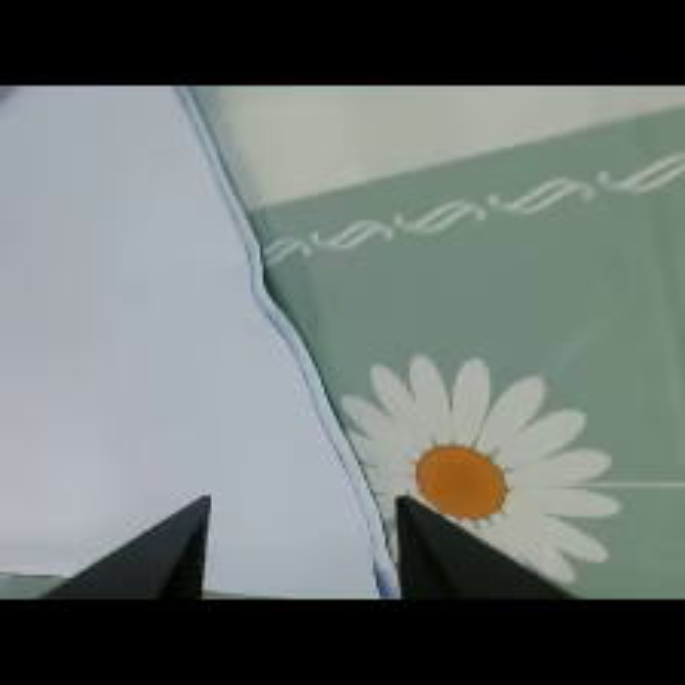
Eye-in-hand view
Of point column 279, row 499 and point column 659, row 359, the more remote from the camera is point column 279, row 499.
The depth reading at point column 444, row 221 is 26 centimeters.
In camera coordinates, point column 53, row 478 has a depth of 43 centimeters.
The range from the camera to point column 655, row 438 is 26 centimeters.
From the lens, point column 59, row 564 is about 47 centimeters away.
